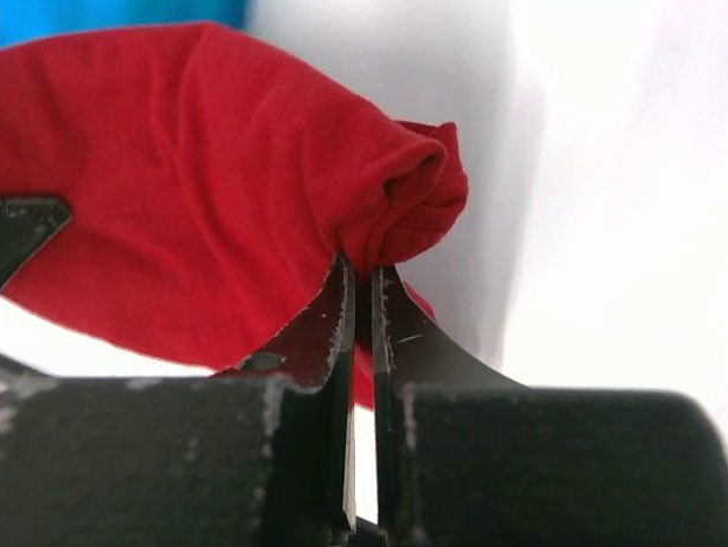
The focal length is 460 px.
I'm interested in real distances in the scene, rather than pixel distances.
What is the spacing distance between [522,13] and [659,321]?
0.197 meters

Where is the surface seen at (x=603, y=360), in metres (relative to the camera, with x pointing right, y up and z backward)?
(0.139, -0.051, -0.262)

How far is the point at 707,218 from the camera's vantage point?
0.241 m

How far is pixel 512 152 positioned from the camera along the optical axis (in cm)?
27.4

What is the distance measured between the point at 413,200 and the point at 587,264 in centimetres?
16.7

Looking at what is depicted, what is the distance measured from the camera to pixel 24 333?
437 mm

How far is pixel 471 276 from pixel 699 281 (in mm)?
123

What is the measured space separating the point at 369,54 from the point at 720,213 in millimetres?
230

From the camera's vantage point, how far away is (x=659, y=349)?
0.252 metres

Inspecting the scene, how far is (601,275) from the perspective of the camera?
26.0 centimetres

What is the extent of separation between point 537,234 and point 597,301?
0.052 meters

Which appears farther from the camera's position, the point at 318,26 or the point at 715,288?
the point at 318,26

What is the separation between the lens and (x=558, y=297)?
269 millimetres

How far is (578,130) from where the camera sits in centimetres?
26.1

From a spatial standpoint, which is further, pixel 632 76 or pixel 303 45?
pixel 303 45

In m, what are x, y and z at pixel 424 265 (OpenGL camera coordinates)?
(0.039, 0.005, -0.298)

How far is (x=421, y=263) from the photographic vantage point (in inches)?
11.78

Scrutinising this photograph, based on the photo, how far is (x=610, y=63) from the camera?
25.3 cm

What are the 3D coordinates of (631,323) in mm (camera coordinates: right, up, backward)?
(152, -29, -256)

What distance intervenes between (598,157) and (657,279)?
0.250 ft
